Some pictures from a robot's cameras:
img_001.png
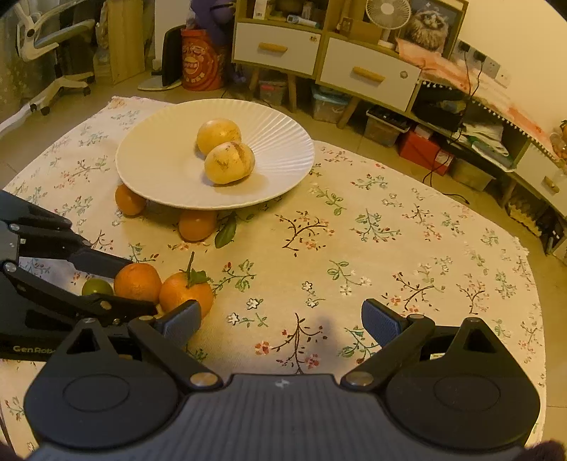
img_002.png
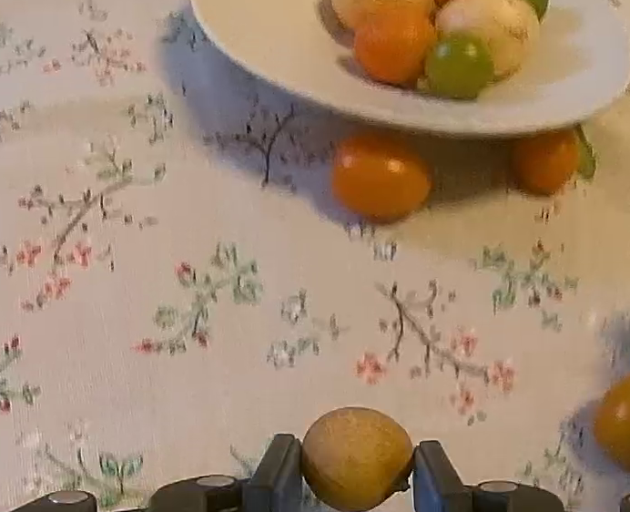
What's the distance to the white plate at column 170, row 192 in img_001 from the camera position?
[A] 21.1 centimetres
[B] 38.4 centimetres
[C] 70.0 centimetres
A
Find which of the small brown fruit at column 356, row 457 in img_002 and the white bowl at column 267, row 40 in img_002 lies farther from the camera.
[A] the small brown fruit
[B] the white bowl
B
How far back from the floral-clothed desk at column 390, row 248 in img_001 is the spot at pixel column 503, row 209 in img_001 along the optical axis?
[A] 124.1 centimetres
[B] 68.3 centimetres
B
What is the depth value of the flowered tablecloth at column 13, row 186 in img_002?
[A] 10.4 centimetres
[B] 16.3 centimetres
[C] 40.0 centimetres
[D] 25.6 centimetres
D
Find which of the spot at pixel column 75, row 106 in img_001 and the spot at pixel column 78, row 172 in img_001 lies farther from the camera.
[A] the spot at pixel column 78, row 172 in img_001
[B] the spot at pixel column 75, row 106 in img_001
B
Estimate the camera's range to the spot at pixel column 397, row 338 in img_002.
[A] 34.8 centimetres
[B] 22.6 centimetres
B
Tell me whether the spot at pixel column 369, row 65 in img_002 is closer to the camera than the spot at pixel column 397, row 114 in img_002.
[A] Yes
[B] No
B
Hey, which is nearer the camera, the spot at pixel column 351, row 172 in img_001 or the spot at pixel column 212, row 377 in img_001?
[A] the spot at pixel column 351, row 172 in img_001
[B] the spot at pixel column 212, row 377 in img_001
B
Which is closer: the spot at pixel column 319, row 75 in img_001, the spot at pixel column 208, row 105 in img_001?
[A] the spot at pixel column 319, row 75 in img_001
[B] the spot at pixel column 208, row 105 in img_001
B
